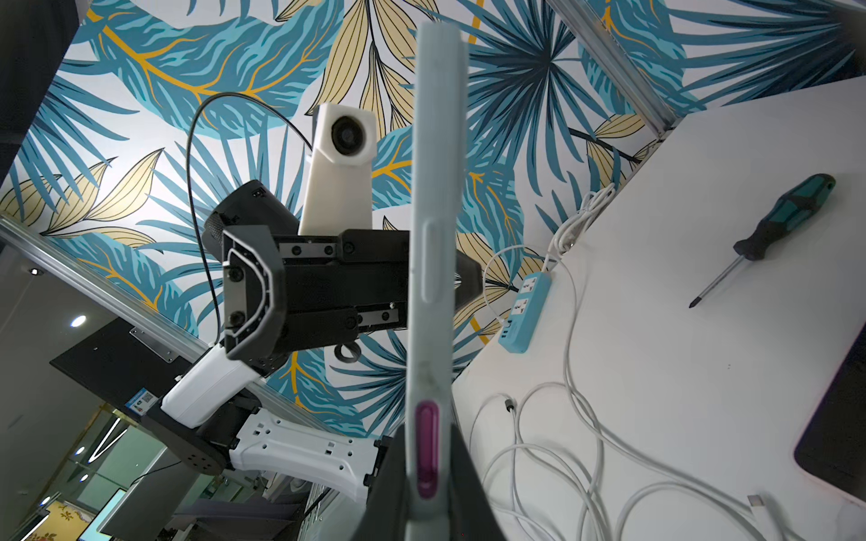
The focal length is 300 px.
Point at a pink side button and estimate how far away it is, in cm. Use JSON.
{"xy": [428, 450], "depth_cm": 6.8}
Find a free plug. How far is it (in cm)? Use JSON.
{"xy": [755, 502], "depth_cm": 23.2}
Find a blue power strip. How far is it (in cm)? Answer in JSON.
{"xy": [524, 308], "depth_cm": 58.4}
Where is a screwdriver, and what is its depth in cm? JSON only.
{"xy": [773, 230], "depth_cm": 32.3}
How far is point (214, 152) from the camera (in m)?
0.60
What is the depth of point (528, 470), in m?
0.41
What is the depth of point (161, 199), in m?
0.61
